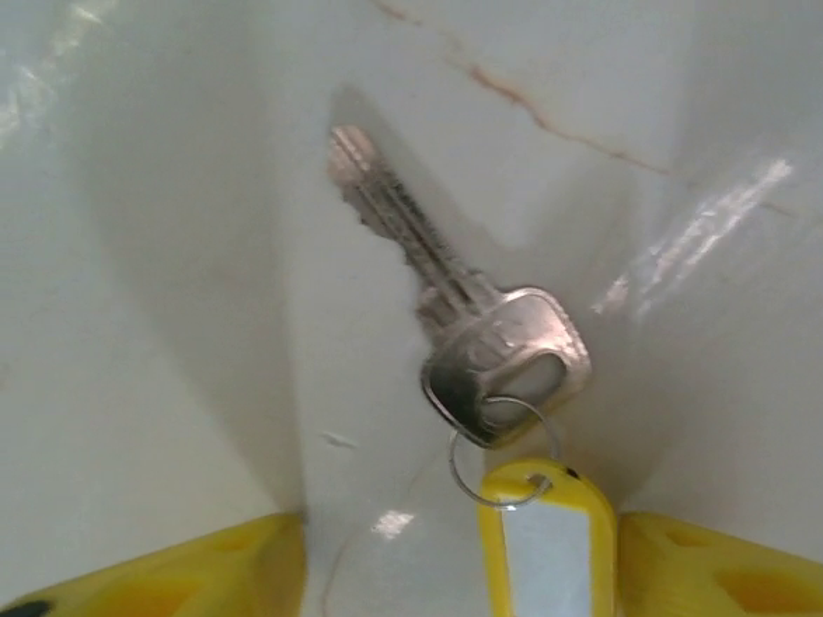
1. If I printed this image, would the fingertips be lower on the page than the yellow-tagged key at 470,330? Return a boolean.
True.
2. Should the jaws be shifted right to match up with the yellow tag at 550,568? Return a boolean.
True
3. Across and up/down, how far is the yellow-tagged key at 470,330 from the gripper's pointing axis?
It's 0.1 in right and 1.4 in up.
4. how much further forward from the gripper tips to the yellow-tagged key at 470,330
0.3 in from the fingertips.
